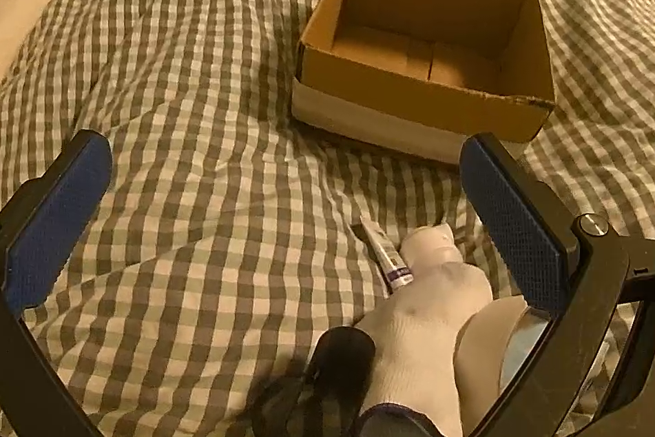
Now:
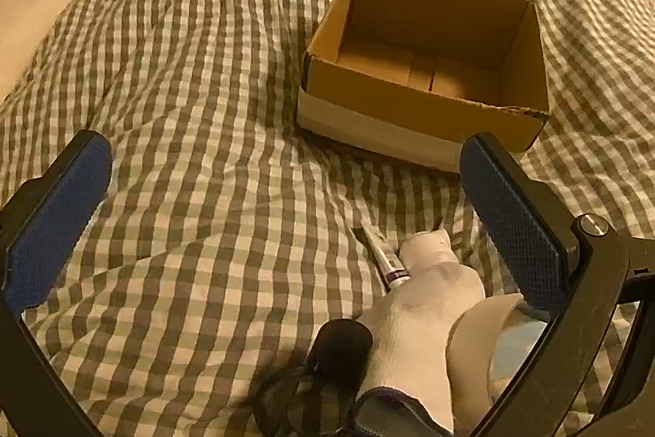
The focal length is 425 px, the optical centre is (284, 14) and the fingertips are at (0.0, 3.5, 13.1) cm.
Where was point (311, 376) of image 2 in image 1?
[311, 385]
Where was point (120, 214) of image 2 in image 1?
[108, 216]
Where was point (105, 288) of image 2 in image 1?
[93, 296]
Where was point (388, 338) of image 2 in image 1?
[391, 347]
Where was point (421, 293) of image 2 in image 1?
[425, 296]
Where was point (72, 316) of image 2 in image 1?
[60, 326]
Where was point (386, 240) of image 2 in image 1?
[387, 236]
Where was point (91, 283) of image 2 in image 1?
[78, 291]
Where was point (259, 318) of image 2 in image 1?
[255, 325]
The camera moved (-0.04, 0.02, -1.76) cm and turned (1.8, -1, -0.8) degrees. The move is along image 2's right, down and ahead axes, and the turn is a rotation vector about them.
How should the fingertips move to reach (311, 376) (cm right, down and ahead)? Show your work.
Same point in image 1: (311, 385)
Lens distortion: too large to triangulate
Depth by eye ≈ 14.4 cm
Right of the camera ≈ 1.3 cm
Down from the camera ≈ 16.9 cm
Offset = (right, down, depth) − fingertips = (1.3, 16.9, 14.4) − (0.0, 3.5, 13.1) = (1.3, 13.4, 1.3) cm
Between the fingers? no
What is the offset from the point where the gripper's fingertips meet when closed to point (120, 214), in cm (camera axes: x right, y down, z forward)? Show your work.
Same point in image 1: (108, 216)
Lens distortion: too large to triangulate
Depth by eye ≈ 24.5 cm
Right of the camera ≈ -10.8 cm
Down from the camera ≈ 13.2 cm
Offset = (right, down, depth) − fingertips = (-10.8, 13.2, 24.5) − (0.0, 3.5, 13.1) = (-10.8, 9.7, 11.4) cm
Between the fingers? no
